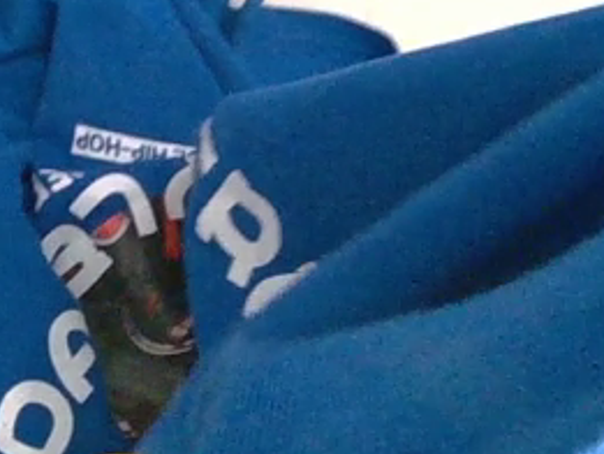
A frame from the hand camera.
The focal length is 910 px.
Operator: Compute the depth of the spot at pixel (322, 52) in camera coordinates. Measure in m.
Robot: About 0.46 m.
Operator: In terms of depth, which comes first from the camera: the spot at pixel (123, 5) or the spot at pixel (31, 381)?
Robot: The closer one is the spot at pixel (31, 381).
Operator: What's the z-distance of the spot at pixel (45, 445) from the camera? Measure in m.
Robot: Roughly 0.31 m.
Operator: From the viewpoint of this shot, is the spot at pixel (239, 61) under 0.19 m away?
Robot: no
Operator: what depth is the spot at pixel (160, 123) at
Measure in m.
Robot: The camera is 0.38 m from the spot at pixel (160, 123).
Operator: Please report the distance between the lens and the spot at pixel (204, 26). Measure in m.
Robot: I'd say 0.40 m.
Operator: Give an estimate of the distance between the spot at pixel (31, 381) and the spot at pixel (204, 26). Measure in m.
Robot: Just about 0.18 m.
